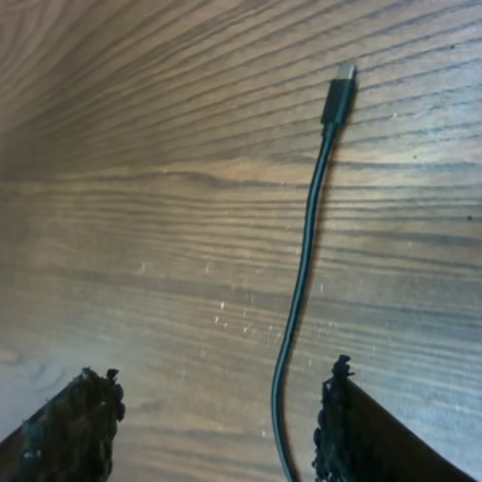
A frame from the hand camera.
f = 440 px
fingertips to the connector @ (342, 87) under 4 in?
No.
